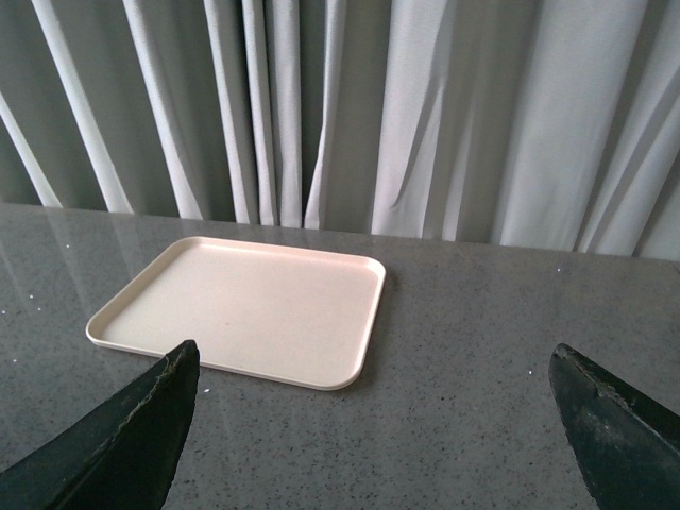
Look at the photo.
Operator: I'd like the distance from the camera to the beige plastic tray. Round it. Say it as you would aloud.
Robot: forty-nine centimetres
